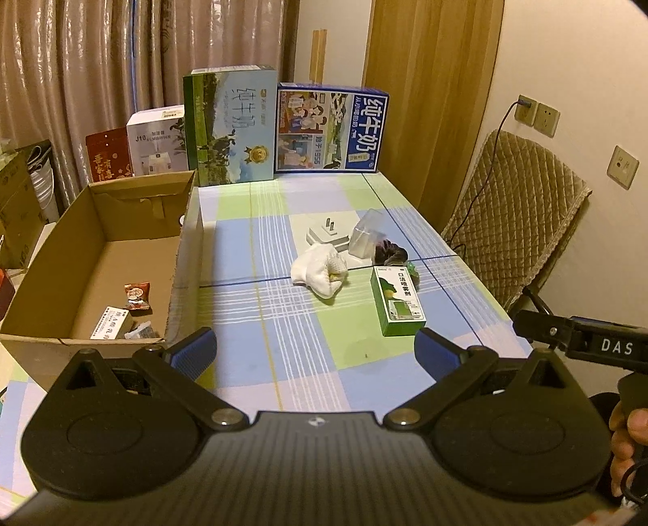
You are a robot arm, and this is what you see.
Tell me which of the spot at pixel x=342, y=25 and the spot at pixel x=110, y=94 sits nearer to the lens.
a) the spot at pixel x=110, y=94
b) the spot at pixel x=342, y=25
b
which of the spot at pixel x=352, y=132 and the spot at pixel x=212, y=463 does the camera see from farther away
a) the spot at pixel x=352, y=132
b) the spot at pixel x=212, y=463
a
Depth of the spot at pixel x=328, y=419 from the viewer?
a) 26.5 centimetres
b) 55.7 centimetres
c) 6.0 centimetres
d) 12.6 centimetres
c
What's the range from the camera to the spot at pixel x=528, y=237?
a) 116.4 centimetres
b) 74.9 centimetres
b
Guess how far the spot at pixel x=424, y=206 is from the lens.
a) 110.1 centimetres
b) 239.5 centimetres
a
Quick check: how far is the spot at pixel x=352, y=132 from the spot at pixel x=110, y=94?
a) 130.0 centimetres
b) 68.1 centimetres
a
Measure the straight-line distance from the spot at pixel x=528, y=237 to the spot at pixel x=212, y=463.
a) 146.1 centimetres
b) 96.9 centimetres
b
